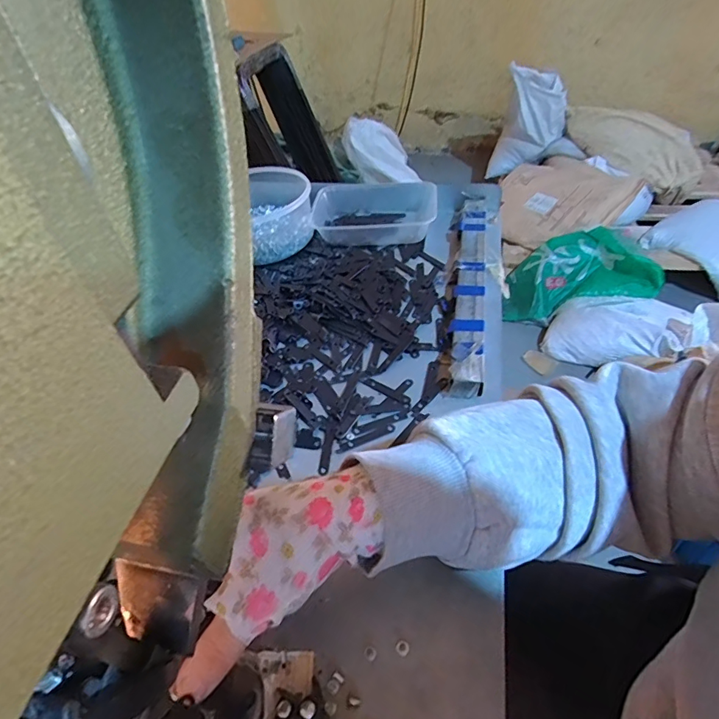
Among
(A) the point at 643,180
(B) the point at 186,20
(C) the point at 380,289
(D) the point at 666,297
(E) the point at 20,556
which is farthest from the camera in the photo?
(A) the point at 643,180

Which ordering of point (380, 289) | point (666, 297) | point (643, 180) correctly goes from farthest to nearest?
point (643, 180)
point (666, 297)
point (380, 289)

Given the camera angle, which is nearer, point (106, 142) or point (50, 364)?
point (50, 364)

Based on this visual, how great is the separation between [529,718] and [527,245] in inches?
65.71

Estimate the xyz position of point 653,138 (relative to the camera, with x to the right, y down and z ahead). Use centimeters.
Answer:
(119.0, -89.6, 186.1)

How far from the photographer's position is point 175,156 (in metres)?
0.134

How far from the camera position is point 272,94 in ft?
5.451

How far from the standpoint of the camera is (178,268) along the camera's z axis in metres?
0.143

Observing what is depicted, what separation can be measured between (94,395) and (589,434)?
264mm

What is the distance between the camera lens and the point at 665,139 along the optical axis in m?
1.878

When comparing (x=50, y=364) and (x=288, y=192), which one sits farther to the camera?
(x=288, y=192)

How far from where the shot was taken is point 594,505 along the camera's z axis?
266mm

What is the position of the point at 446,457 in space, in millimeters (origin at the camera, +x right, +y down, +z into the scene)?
(50, 57, 267)

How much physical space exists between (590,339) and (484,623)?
53.82 inches

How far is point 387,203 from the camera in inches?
25.68

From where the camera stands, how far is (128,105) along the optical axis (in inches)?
5.10

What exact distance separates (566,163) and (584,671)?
2064mm

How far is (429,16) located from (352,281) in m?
2.296

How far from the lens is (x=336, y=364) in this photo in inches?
17.78

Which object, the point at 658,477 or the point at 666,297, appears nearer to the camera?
the point at 658,477

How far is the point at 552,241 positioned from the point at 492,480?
1.699 metres

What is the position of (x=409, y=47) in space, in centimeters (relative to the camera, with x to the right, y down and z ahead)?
(25.5, -160.1, 235.8)

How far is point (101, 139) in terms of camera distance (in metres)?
0.124
